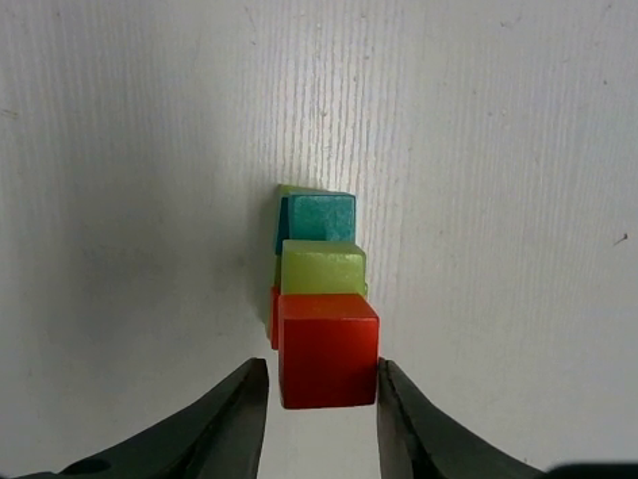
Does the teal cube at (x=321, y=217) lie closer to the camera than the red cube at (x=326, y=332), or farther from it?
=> farther
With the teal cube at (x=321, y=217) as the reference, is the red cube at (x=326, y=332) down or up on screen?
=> down
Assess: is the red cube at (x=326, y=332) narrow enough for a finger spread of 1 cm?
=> nope
